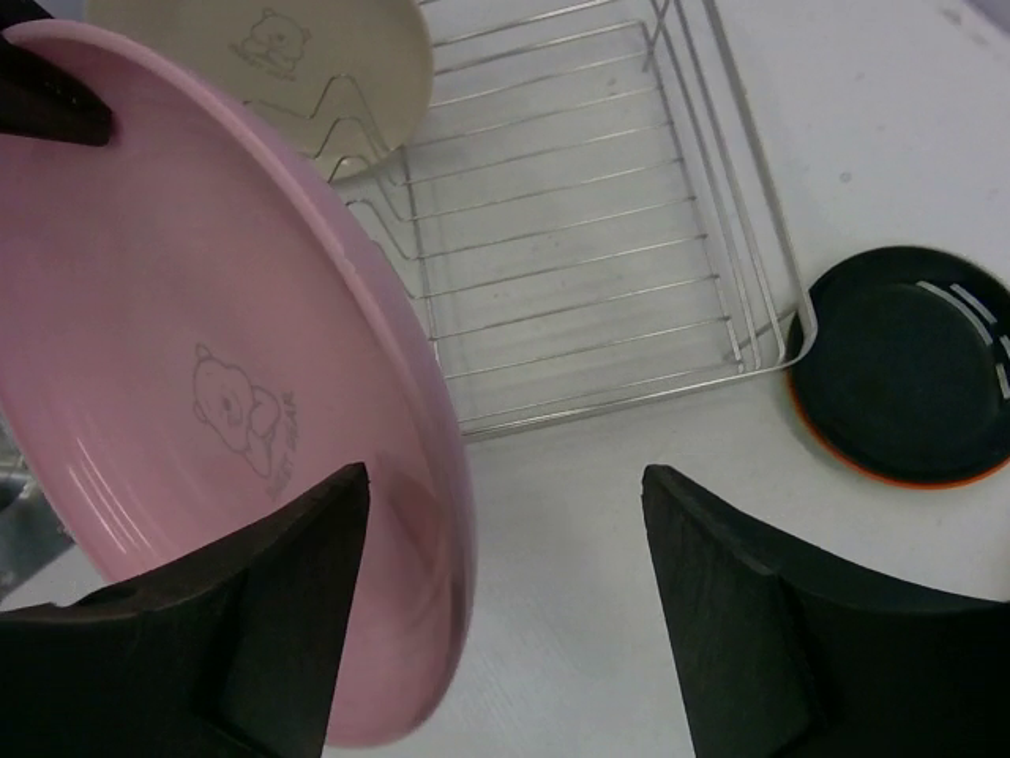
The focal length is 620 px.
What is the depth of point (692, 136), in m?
0.455
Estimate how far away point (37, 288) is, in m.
0.192
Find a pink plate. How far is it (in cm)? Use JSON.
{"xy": [212, 340], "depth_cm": 17.8}
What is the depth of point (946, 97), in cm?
43.6
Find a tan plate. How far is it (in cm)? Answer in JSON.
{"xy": [338, 71], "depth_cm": 39.8}
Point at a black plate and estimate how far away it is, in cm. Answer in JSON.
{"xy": [903, 379], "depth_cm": 38.6}
